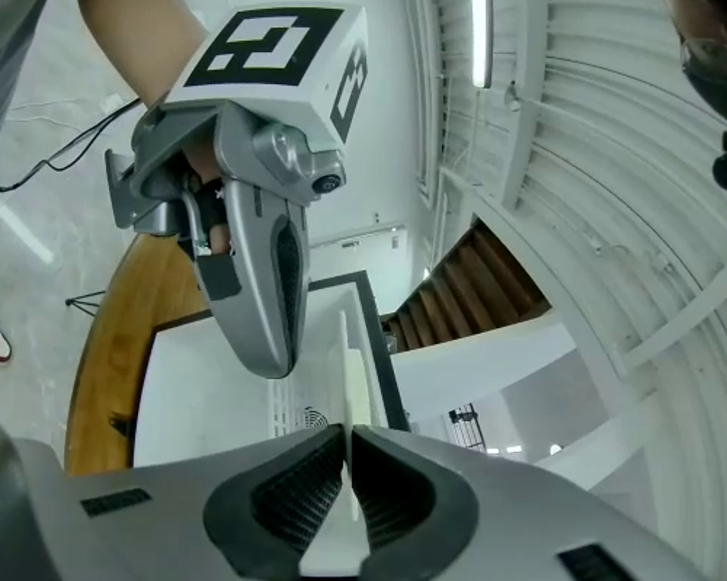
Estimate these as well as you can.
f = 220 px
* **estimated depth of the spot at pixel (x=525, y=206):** 301.2 centimetres
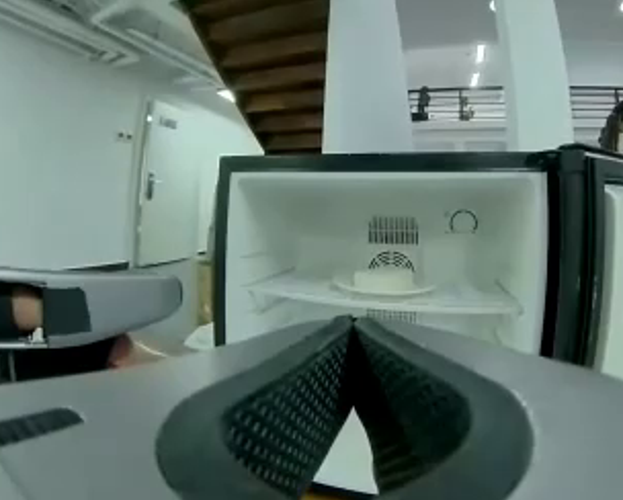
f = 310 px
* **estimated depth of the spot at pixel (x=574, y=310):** 39.7 centimetres
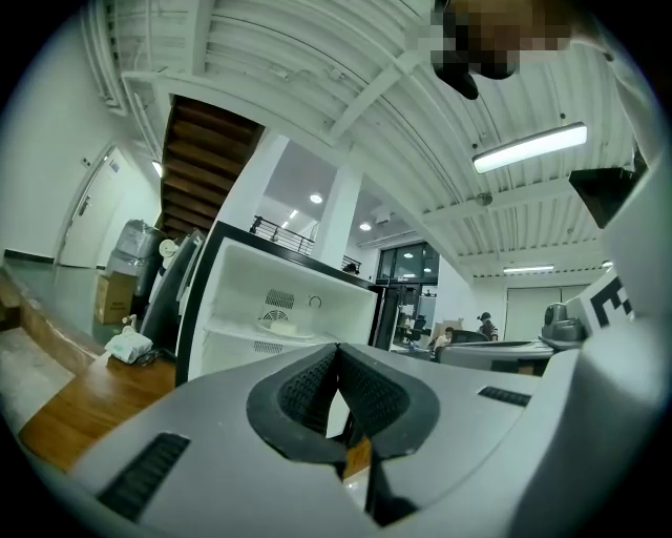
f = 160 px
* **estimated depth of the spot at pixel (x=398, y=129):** 208.2 centimetres
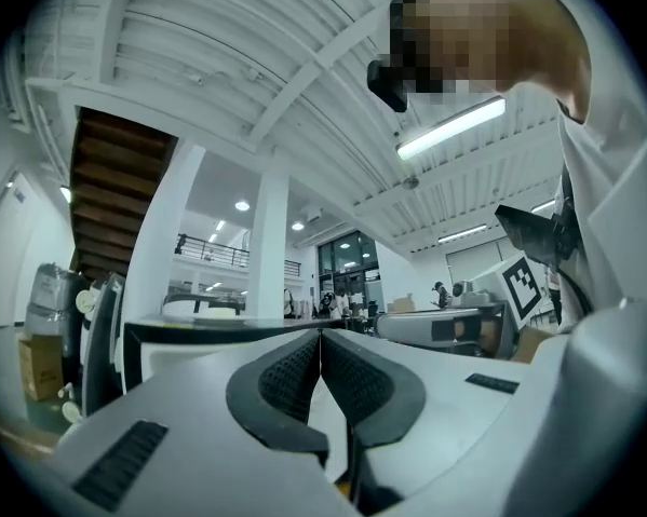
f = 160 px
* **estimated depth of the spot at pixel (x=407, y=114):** 194.8 centimetres
